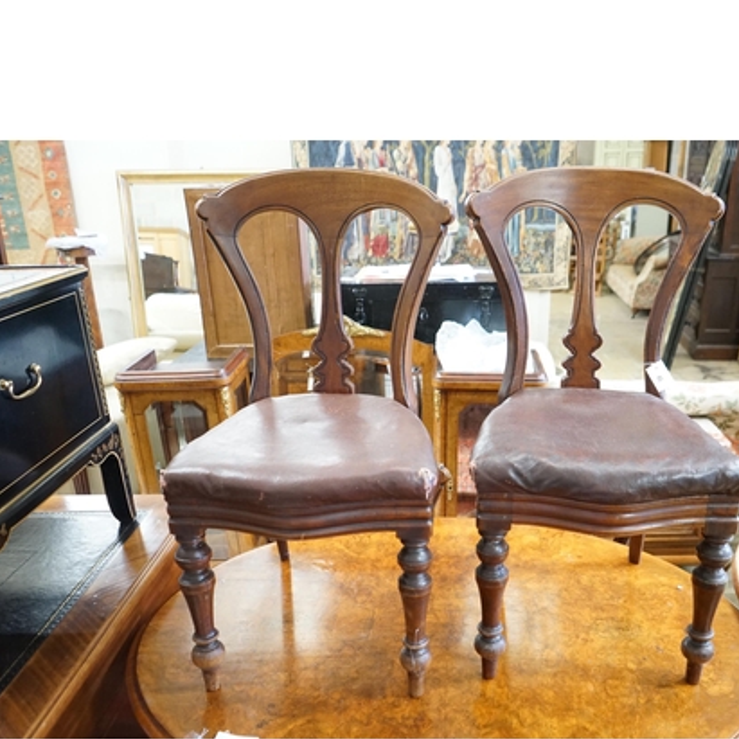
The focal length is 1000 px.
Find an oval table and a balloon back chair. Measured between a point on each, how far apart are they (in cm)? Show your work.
Oval table: at (543, 669), depth ≈ 184.2 cm
Balloon back chair: at (324, 425), depth ≈ 185.3 cm
Gap in the image plane ≈ 60.9 cm
Depth gap = 185.3 - 184.2 = 1.1 cm
Distance = √(gap in the image plane² + depth gap²) = √(60.9² + 1.1²) = 60.9 cm
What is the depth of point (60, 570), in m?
2.05
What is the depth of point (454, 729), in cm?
172.8
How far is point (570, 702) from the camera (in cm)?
178.1
